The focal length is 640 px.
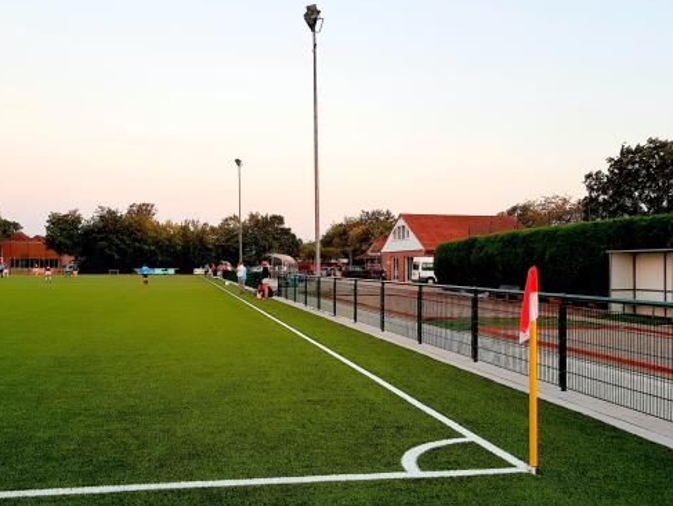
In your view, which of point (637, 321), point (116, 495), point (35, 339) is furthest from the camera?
point (35, 339)

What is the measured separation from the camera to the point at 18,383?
28.3 feet

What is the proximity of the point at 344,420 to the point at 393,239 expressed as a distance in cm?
5941

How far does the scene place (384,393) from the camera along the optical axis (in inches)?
318

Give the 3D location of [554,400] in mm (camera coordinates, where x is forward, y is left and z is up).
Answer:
(7624, -2571, -1737)

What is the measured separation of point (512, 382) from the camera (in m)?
8.89

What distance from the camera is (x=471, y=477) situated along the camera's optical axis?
485 cm

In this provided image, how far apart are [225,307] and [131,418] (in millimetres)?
17404

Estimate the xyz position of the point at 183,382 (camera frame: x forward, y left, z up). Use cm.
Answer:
(882, 212, -179)

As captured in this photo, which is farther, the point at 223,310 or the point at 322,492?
the point at 223,310

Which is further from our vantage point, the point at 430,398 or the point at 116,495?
the point at 430,398

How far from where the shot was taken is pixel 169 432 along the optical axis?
616cm

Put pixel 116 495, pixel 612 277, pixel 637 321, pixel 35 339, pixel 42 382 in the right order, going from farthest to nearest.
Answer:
pixel 612 277 → pixel 35 339 → pixel 42 382 → pixel 637 321 → pixel 116 495

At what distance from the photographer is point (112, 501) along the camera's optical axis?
4.30 meters

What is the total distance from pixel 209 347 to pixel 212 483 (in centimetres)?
800

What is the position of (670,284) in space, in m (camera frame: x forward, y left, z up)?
(18.45, -9.47, -0.89)

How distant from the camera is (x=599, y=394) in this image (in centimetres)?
765

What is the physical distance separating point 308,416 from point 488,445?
1.95 metres

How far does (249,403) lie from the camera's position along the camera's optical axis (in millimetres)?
7452

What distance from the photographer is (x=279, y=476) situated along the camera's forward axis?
4827 mm

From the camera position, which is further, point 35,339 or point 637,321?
point 35,339

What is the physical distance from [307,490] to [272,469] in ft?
1.78

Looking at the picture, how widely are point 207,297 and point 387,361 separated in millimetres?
21371
